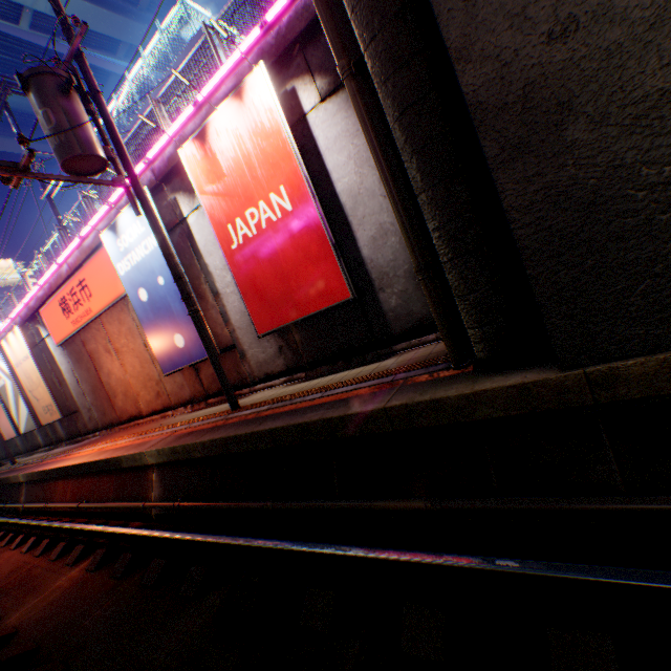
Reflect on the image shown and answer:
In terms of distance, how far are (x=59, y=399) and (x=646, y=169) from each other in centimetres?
2111

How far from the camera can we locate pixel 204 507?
582 centimetres

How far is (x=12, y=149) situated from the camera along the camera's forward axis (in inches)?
1437

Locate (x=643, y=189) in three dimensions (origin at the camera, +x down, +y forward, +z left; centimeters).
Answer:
(-108, 248, -227)

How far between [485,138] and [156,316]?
9.04 metres

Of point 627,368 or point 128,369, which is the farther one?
point 128,369

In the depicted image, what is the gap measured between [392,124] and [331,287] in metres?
3.13

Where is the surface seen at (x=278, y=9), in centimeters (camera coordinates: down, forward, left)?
(-604, 622, 106)

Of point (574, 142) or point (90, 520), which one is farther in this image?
point (90, 520)

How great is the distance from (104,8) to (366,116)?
36.4 metres

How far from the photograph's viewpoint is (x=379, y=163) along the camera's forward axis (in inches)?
159

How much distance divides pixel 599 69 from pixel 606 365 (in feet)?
7.36

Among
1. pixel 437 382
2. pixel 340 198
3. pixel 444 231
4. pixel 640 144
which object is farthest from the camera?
pixel 340 198

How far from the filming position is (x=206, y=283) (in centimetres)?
897

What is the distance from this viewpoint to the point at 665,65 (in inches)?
89.1

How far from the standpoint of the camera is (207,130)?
22.2ft

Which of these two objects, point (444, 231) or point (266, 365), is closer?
point (444, 231)

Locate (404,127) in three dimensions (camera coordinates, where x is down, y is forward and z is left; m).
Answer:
(-2.19, 3.53, -0.72)

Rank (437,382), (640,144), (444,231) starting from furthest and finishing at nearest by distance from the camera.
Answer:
(437,382) → (444,231) → (640,144)

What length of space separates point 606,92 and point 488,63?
90 centimetres

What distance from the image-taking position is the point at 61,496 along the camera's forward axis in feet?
34.1

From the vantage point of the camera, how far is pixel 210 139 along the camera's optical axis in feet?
22.2

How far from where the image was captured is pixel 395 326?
6656mm
